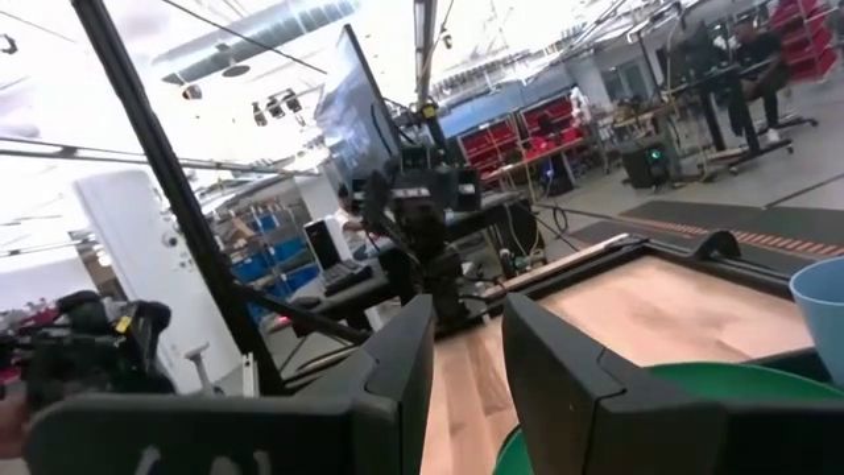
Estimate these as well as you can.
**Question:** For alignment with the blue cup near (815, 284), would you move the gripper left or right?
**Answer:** right

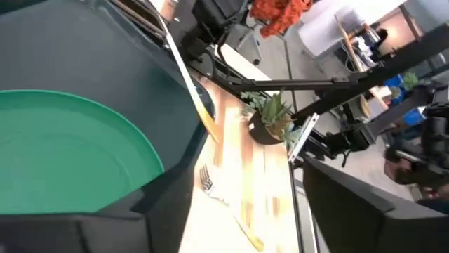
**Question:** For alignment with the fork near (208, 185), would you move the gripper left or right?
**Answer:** left

